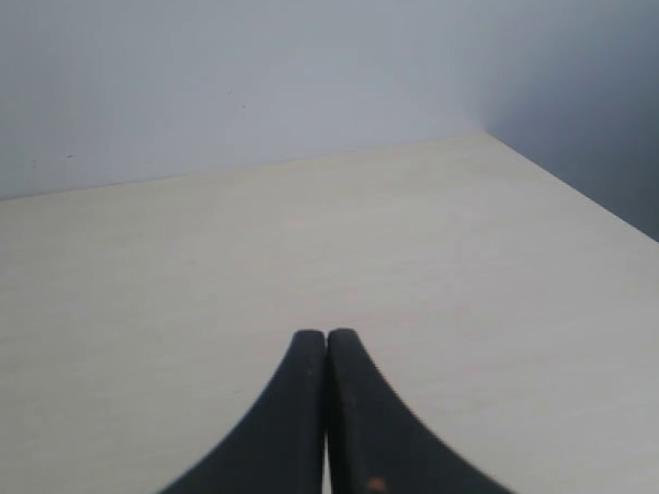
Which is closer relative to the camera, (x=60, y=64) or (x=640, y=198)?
(x=60, y=64)

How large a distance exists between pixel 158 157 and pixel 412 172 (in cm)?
30.3

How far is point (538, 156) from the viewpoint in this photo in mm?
787

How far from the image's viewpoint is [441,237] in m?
0.520

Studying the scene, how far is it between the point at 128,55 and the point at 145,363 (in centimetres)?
33.9

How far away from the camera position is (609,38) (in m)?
0.700

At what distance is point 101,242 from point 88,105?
0.161m

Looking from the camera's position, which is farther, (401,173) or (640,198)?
(640,198)

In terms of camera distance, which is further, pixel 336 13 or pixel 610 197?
pixel 610 197

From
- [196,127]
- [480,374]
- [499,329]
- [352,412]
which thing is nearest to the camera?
[352,412]

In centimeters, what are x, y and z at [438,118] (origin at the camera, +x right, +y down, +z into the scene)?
(14.2, -16.8, 70.5)

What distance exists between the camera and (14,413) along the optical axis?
1.172 ft

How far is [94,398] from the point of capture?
1.202 feet

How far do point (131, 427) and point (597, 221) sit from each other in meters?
0.450

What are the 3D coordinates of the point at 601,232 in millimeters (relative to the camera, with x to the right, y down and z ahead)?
(256, -14, 517)

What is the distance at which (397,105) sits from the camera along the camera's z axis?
0.679m

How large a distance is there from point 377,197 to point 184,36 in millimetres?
268

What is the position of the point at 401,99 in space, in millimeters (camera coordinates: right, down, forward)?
(91, -186, 674)

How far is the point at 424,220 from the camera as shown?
546 millimetres

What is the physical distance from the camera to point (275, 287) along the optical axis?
1.513ft

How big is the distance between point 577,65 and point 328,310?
51.9 cm

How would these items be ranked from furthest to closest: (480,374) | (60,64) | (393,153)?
(393,153), (60,64), (480,374)

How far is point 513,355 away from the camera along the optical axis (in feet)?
1.273
